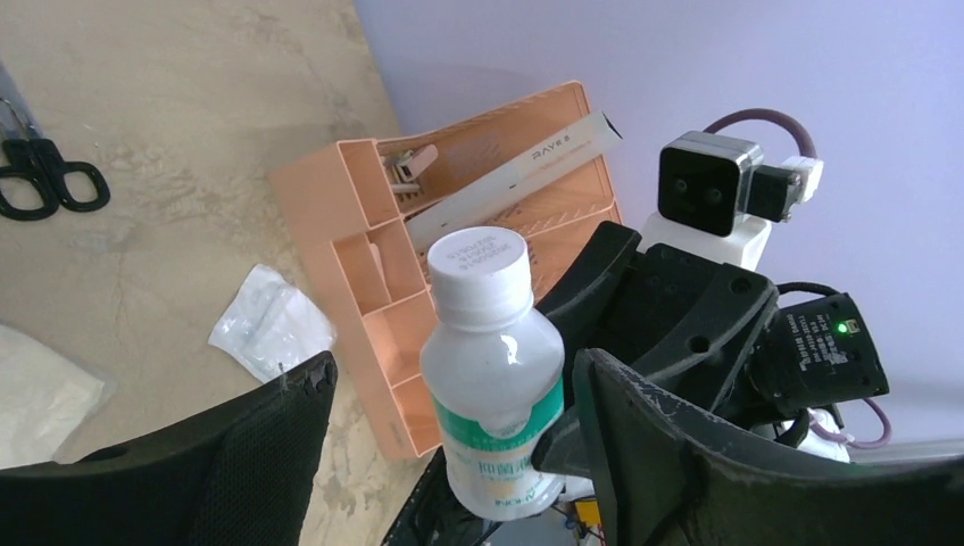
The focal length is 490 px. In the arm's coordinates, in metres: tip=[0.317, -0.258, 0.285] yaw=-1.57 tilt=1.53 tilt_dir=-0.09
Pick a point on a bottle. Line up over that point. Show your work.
Bottle: pixel (493, 353)
Spot straight below the gripper: (463, 360)
Error right in the picture ≈ -0.002 m
Error up in the picture ≈ -0.001 m
Picture right, in the arm's axes = (cos(yaw), sin(yaw)) = (cos(-1.57), sin(-1.57)) = (0.001, -1.000)
Picture up, in the arm's axes = (-sin(yaw), cos(yaw)) = (1.000, 0.001)
Move = error right × picture right + error up × picture up = -0.002 × (0.001, -1.000) + (-0.001) × (1.000, 0.001) = (-0.001, 0.002) m
New position = tip + move = (0.317, -0.258) + (-0.001, 0.002) = (0.316, -0.256) m
Length of the move = √((-0.001)² + 0.002²) = 0.002 m
Lined up before moving (within 0.02 m)? 0.002 < 0.02, so yes
